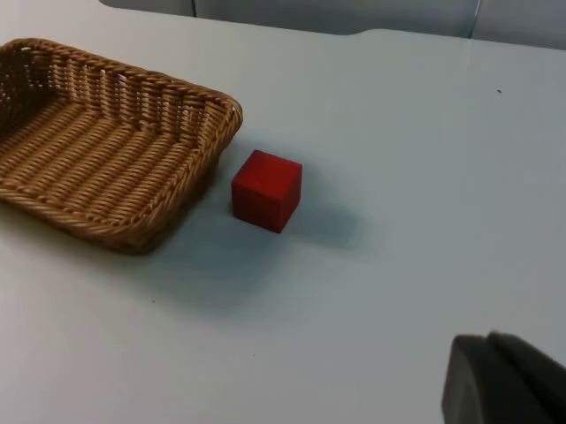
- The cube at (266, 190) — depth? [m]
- about 0.476 m
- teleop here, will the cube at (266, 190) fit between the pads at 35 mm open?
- no
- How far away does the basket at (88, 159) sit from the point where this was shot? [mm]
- about 559 mm
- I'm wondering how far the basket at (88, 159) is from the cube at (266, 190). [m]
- about 0.206 m
